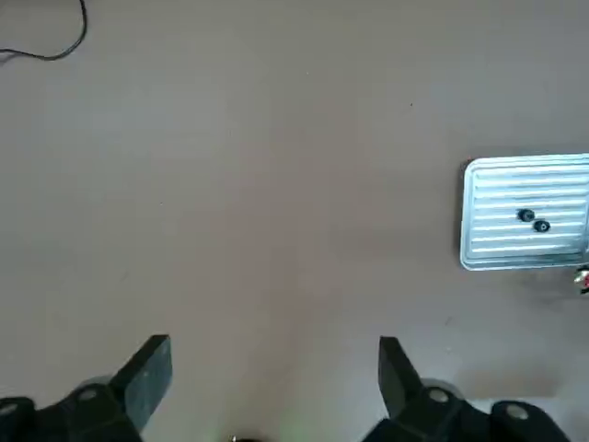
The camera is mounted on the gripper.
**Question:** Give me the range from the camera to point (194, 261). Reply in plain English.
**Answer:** The camera sees point (194, 261) at a depth of 62.7 cm.

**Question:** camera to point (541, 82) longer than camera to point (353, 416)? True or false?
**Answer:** false

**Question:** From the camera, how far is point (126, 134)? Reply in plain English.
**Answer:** Point (126, 134) sits 57.9 cm from the camera.

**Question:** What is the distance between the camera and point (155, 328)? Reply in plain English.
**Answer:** Point (155, 328) lies at roughly 65.2 cm from the camera.

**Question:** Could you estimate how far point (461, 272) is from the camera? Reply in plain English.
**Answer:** Measured from the camera, point (461, 272) is 64.7 cm away.

